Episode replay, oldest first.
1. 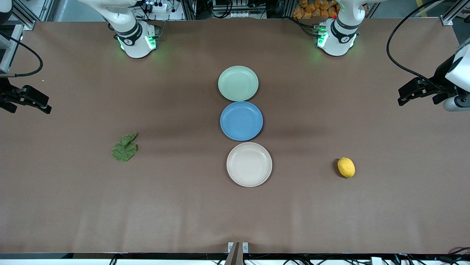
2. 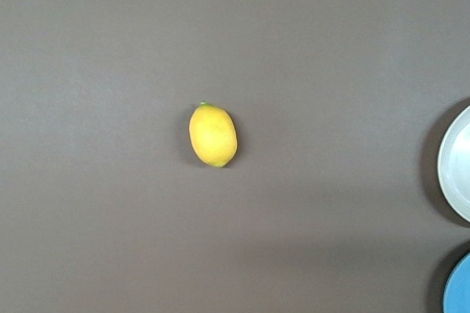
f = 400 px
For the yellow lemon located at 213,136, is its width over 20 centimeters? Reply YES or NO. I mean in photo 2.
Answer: NO
